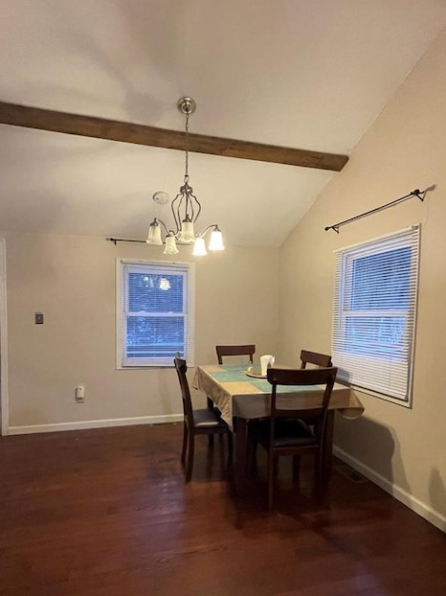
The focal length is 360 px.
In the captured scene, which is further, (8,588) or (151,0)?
(151,0)

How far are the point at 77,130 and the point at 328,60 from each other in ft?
5.96

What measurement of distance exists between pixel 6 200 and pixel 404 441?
12.8 ft

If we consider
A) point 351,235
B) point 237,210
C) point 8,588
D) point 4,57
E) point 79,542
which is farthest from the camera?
point 237,210

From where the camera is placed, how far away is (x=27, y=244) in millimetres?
3826

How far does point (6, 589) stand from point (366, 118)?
3.76 meters

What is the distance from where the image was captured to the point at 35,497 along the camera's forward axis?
2.39 meters

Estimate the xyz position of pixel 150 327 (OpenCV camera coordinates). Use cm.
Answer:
(-86, 37, 425)

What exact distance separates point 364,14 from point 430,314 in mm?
1847

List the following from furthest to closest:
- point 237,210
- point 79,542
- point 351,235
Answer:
point 237,210 → point 351,235 → point 79,542

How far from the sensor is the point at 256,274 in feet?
14.9

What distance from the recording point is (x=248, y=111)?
2.87 meters

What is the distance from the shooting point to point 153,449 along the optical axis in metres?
3.28

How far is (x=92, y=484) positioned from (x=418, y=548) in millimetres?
2225

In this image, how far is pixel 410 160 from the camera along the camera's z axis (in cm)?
260

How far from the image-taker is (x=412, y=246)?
253cm

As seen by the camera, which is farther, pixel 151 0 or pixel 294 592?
pixel 151 0

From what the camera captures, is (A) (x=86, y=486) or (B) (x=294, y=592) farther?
(A) (x=86, y=486)

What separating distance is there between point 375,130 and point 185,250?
7.31 ft

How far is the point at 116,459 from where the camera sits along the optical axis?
10.0 feet

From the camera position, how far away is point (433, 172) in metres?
2.40

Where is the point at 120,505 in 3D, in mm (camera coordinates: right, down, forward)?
(-703, 1421, 2306)

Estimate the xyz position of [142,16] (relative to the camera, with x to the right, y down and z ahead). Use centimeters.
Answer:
(-46, -157, 222)
